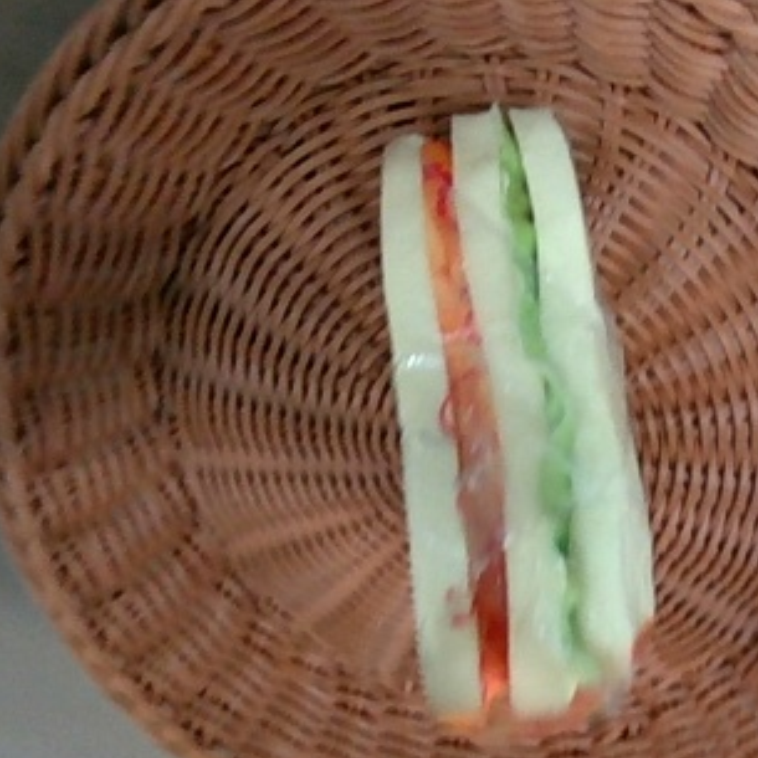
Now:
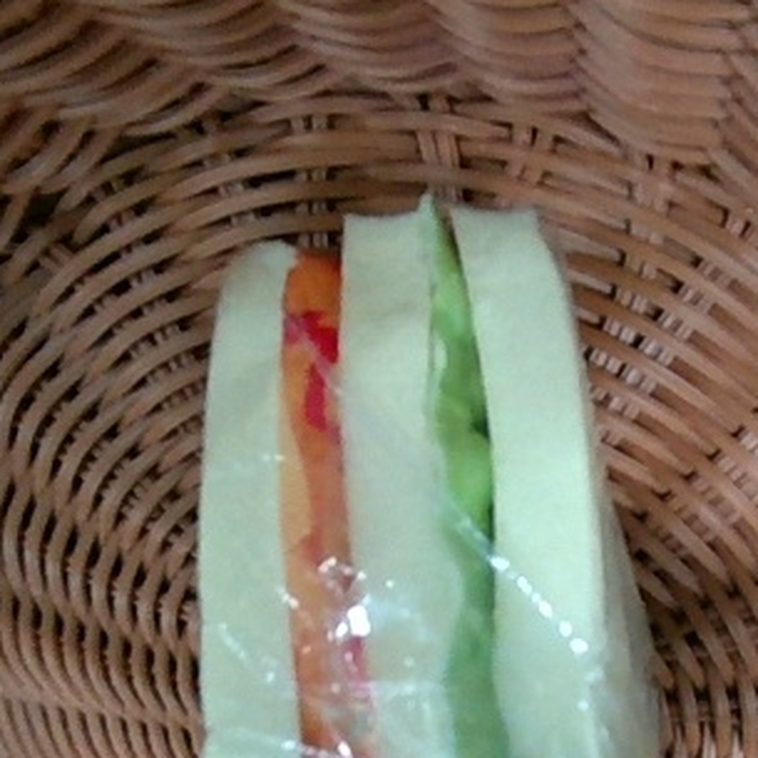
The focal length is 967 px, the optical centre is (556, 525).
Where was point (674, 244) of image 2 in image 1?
[628, 133]
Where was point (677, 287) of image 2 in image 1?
[631, 157]
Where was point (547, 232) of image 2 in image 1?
[559, 120]
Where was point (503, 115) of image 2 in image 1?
[531, 64]
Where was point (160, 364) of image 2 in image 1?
[331, 220]
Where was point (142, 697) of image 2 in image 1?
[307, 452]
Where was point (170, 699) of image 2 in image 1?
[325, 451]
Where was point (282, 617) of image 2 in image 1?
[431, 304]
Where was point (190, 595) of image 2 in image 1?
[340, 376]
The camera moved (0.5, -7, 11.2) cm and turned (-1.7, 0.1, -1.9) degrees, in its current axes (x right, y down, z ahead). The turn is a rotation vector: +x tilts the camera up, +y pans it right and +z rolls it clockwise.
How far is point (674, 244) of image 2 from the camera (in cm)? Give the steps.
Same point in image 1: (628, 133)
Lens distortion: small
Without the rotation = (628, 133) rotated by (1.7, -0.1, 1.9) degrees = (641, 102)
Disparity in y = 102 - 244 = -142 px
Pixels from centre = 102 - 525 = -423 px
Depth = (focal length * move down - pixels from centre * move ahead) / disparity = (967 * (-7) - (-423) * 11.2) / (-142) = (-6769 - (-4737.6)) / (-142) = -2031.4 / (-142) = 14.3 cm
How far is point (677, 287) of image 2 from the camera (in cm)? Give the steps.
Same point in image 1: (631, 157)
Lens distortion: small
Without the rotation = (631, 157) rotated by (1.7, -0.1, 1.9) degrees = (643, 127)
Disparity in y = 127 - 287 = -160 px
Pixels from centre = 127 - 525 = -398 px
Depth = (focal length * move down - pixels from centre * move ahead) / disparity = (967 * (-7) - (-398) * 11.2) / (-160) = (-6769 - (-4457.6)) / (-160) = -2311.4 / (-160) = 14.4 cm
